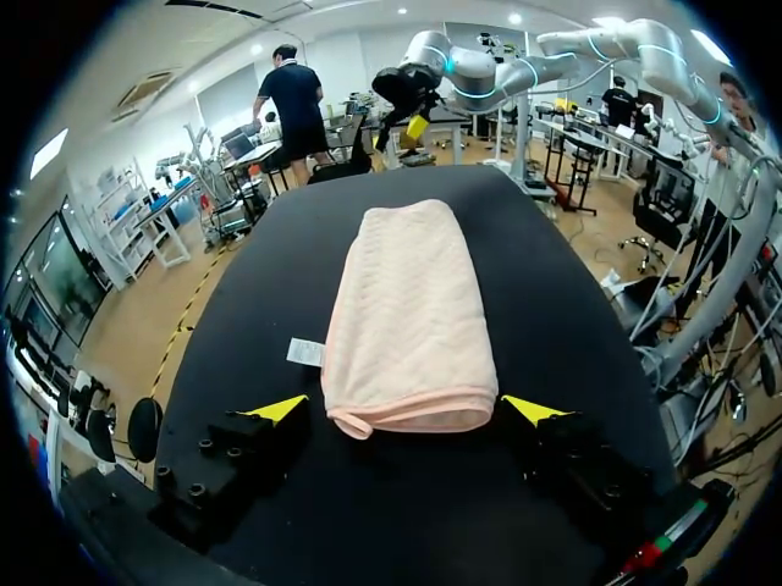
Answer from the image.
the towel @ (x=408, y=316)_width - 16.3 cm
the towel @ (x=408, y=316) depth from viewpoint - 26.1 cm
